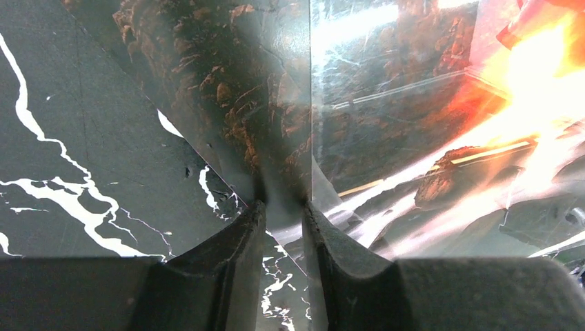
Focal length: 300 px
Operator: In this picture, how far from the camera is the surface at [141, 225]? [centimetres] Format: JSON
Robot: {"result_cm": 13.8}
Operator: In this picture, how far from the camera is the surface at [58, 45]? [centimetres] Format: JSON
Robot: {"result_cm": 8.7}
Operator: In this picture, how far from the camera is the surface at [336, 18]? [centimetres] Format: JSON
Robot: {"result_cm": 10.0}
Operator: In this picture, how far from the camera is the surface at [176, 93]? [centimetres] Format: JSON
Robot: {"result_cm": 10.4}
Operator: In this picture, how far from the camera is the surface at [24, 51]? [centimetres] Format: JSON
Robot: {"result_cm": 8.6}
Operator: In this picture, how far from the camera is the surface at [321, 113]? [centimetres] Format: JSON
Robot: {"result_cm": 12.1}
